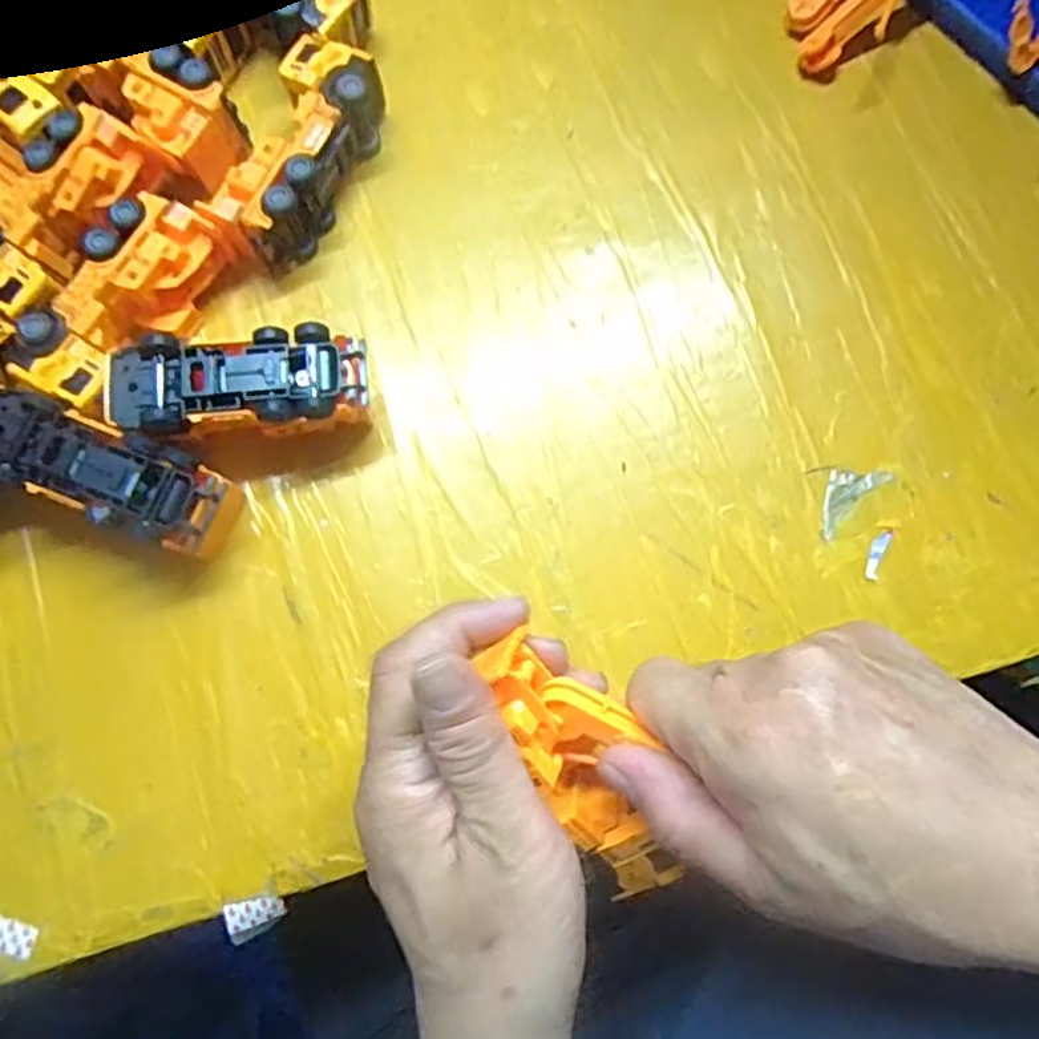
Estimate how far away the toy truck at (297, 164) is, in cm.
36.2
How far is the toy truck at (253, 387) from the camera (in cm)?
33.8
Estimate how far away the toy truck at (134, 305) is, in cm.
34.6
